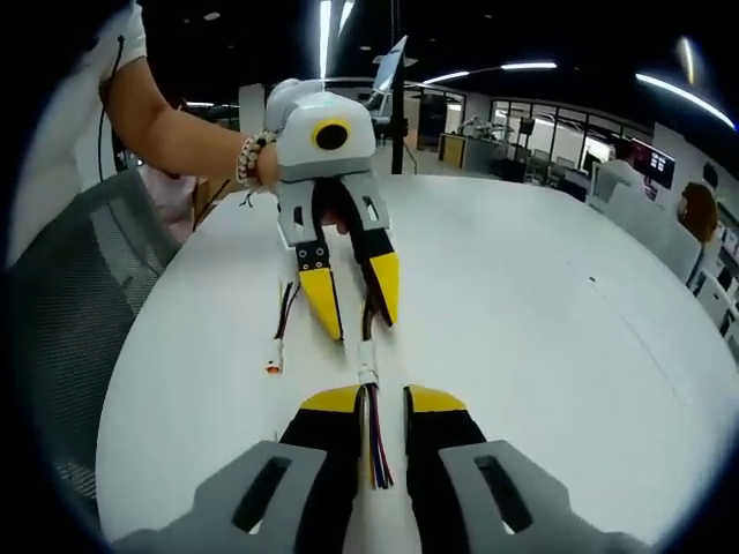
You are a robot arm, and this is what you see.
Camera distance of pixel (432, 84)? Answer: 461.7 cm
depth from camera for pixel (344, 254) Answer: 27.3 cm
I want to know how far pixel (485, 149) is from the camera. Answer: 401.2 cm
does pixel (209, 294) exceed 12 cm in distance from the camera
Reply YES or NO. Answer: YES
